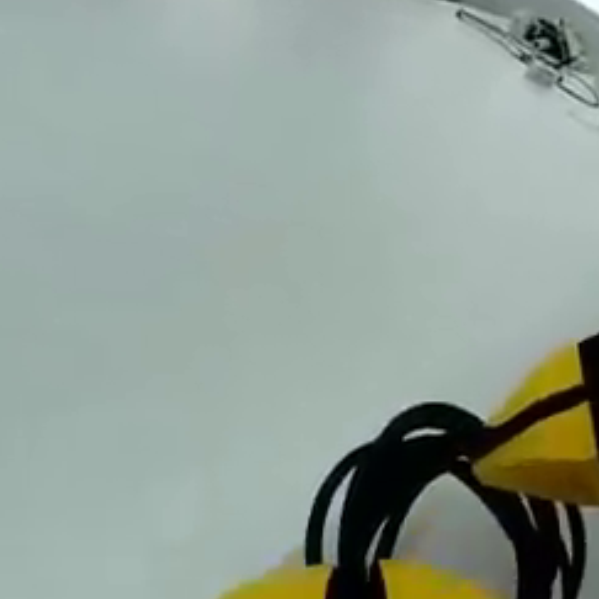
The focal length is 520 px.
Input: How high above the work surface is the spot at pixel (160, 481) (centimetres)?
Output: 0cm
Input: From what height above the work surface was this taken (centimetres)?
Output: 18cm
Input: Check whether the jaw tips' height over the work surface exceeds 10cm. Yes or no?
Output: no
